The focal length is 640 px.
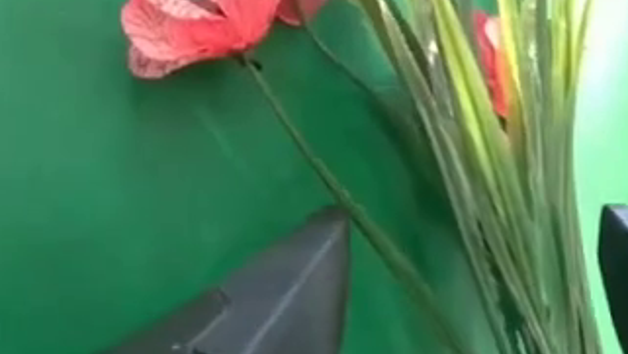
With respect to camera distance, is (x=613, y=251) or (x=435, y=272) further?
(x=435, y=272)

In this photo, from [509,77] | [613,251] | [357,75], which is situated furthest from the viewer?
[357,75]

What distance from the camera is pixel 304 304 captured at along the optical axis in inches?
3.01

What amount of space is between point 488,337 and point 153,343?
0.087 metres

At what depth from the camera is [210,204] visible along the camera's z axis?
0.122 m

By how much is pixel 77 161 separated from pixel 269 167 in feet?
0.109

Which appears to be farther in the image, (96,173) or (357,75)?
(357,75)

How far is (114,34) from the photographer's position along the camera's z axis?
0.122 metres

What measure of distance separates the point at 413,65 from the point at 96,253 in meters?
0.062

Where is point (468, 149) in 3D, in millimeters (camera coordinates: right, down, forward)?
(28, -5, 111)

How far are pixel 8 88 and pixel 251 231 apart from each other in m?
0.047

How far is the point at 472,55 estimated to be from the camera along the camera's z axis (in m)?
0.113

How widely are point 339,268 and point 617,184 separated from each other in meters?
0.109

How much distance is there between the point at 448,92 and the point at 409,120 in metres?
0.024

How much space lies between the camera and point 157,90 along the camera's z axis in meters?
0.123

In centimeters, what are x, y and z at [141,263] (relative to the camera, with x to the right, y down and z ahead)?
(-2.8, 1.4, 11.6)

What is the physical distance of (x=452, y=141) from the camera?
112 millimetres

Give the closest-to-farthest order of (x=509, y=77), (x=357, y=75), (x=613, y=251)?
1. (x=613, y=251)
2. (x=509, y=77)
3. (x=357, y=75)

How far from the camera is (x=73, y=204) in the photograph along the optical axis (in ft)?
0.374

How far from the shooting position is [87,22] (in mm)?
121

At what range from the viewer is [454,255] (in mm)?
137

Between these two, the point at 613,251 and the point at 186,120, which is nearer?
the point at 613,251

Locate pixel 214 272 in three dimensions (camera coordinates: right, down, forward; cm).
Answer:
(-1.7, 1.7, 12.0)
